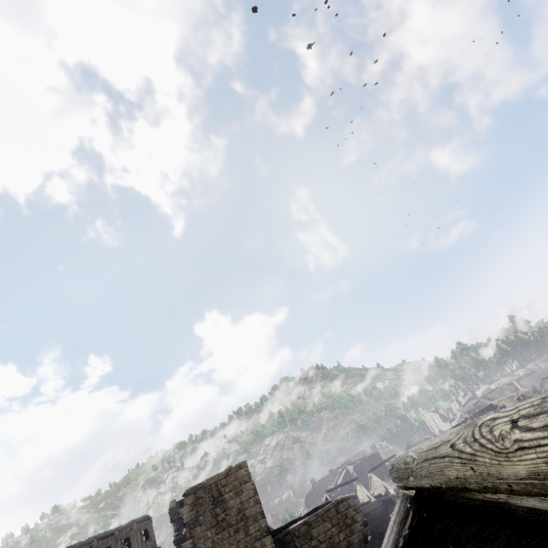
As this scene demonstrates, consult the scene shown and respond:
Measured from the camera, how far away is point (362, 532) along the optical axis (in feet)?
65.0

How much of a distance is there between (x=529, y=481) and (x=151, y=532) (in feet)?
134

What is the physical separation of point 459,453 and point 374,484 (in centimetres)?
5364

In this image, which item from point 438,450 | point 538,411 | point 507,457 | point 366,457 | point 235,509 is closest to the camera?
point 538,411

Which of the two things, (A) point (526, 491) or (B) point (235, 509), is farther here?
(B) point (235, 509)

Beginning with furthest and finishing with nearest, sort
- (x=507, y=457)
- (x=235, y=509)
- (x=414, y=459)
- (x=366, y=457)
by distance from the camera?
(x=366, y=457)
(x=235, y=509)
(x=414, y=459)
(x=507, y=457)

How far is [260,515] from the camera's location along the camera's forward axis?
19.3 m

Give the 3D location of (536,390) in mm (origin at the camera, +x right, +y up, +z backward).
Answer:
(30957, -13706, -36069)

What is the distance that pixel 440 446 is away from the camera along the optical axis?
265 centimetres

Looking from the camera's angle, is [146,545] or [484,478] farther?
[146,545]

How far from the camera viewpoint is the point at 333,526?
20003mm

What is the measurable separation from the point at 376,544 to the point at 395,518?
1518 inches

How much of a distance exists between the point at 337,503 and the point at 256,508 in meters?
5.45

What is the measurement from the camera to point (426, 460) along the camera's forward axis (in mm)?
2988

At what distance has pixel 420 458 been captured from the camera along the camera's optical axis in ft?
10.4

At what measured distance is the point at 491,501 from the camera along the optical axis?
12.8 ft

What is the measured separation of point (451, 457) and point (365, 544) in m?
23.5

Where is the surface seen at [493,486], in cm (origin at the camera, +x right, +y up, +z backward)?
(142, -138, -199)

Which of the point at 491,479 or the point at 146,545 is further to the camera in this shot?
the point at 146,545

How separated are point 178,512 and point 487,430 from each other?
2748 cm

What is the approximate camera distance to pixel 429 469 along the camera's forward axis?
2923mm

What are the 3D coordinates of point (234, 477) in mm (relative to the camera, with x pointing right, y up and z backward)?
(-2485, -13162, -20378)

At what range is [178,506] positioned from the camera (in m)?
23.4
